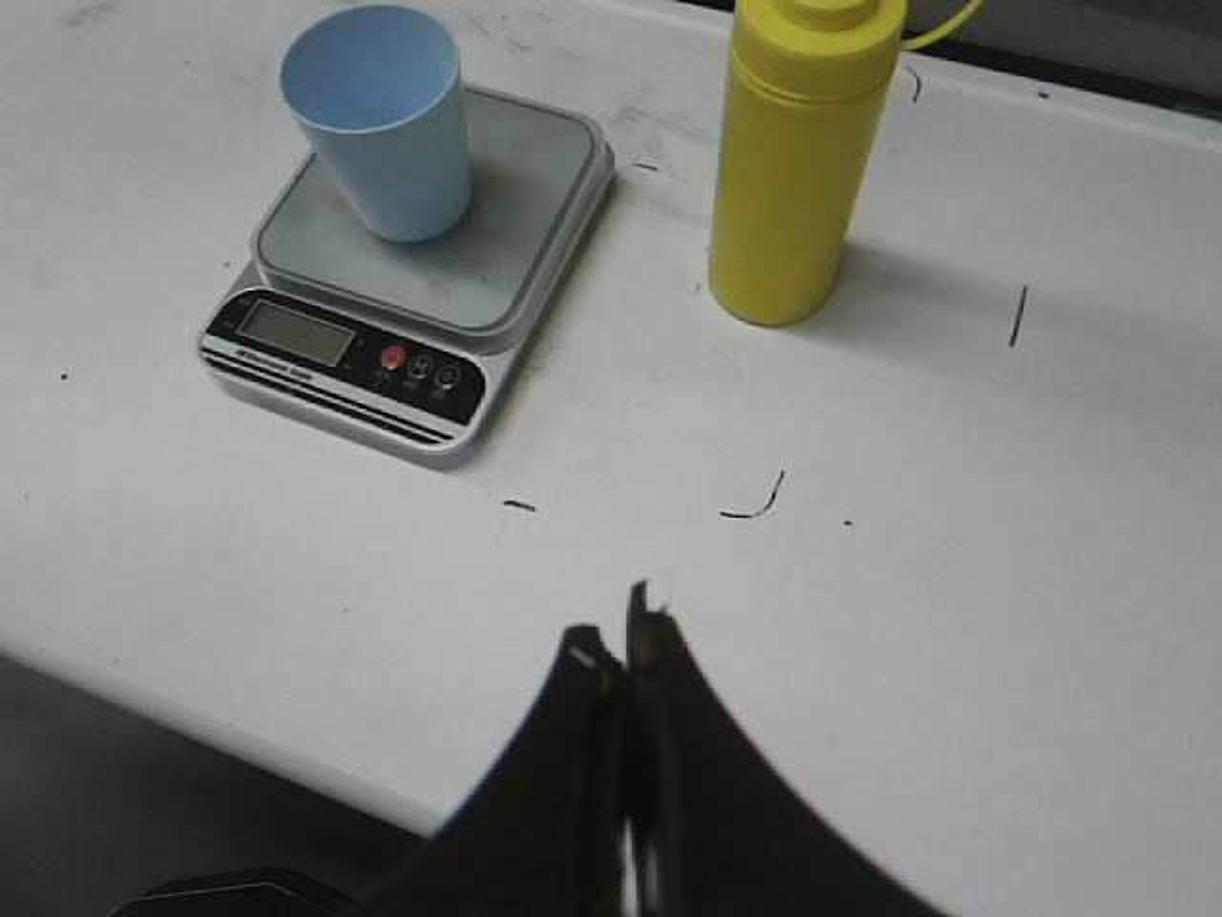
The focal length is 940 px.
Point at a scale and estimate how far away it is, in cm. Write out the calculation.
Position in the image: (363, 335)
Edge pixels: (285, 191), (539, 322)
Apparent size = sqrt((539 - 285)^2 + (322 - 191)^2) = 286 px
Physical size: about 14.7 cm
Depth = focal length * physical size / apparent size = 940 * 14.7 / 286 = 48.3 cm
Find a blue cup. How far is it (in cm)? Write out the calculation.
Position in the image: (371, 81)
Edge pixels: (305, 132), (462, 116)
Apparent size = sqrt((462 - 305)^2 + (132 - 116)^2) = 158 px
Physical size: about 6.5 cm
Depth = focal length * physical size / apparent size = 940 * 6.5 / 158 = 38.7 cm
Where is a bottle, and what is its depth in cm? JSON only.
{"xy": [812, 62], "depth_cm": 32.9}
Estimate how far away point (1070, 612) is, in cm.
39.9
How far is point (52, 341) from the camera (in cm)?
48.2
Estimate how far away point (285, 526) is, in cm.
42.9
